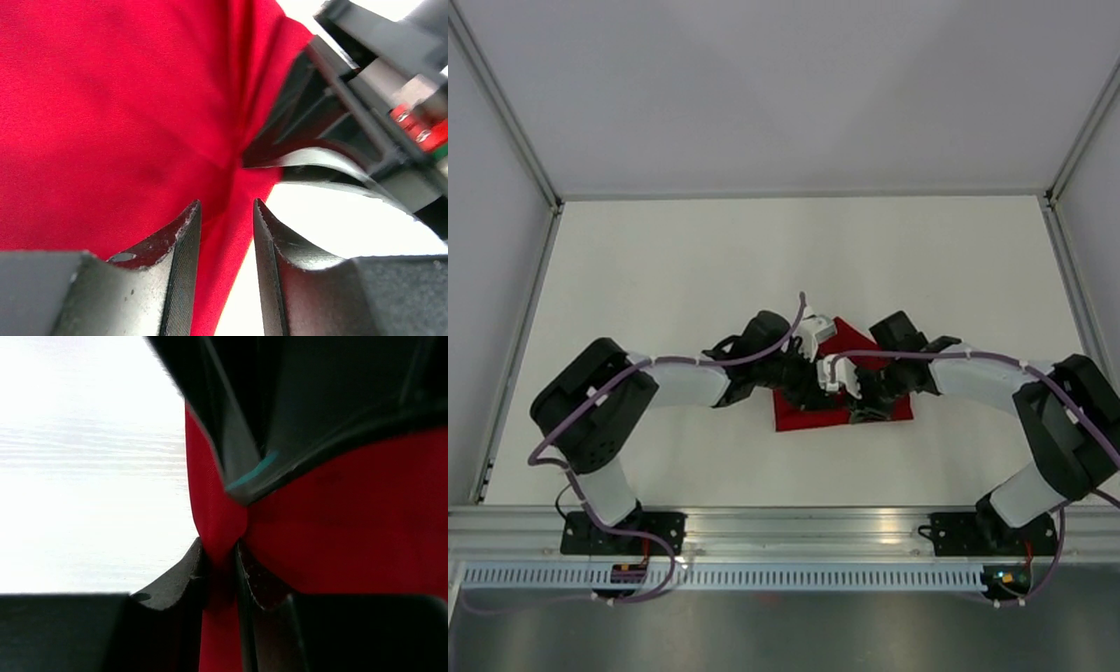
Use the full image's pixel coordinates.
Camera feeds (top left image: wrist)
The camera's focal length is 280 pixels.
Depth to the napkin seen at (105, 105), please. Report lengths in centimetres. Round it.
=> The camera is 15 centimetres from the napkin seen at (105, 105).
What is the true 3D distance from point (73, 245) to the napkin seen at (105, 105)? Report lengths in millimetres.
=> 75 millimetres
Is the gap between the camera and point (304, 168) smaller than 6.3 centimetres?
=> no
